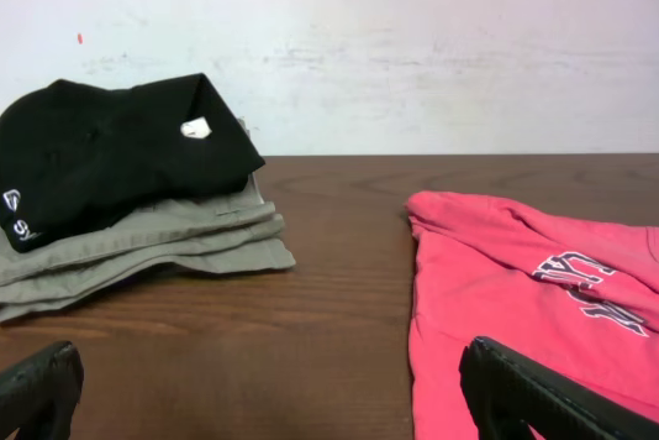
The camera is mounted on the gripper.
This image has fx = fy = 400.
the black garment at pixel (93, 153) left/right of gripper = Left.
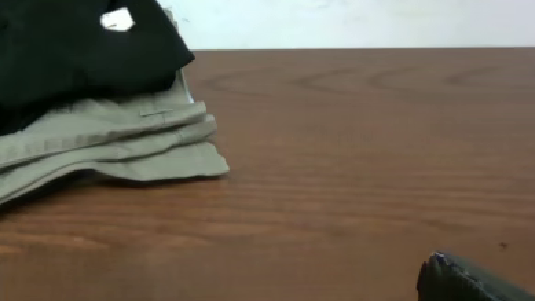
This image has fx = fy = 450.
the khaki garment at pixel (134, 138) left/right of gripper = Left.
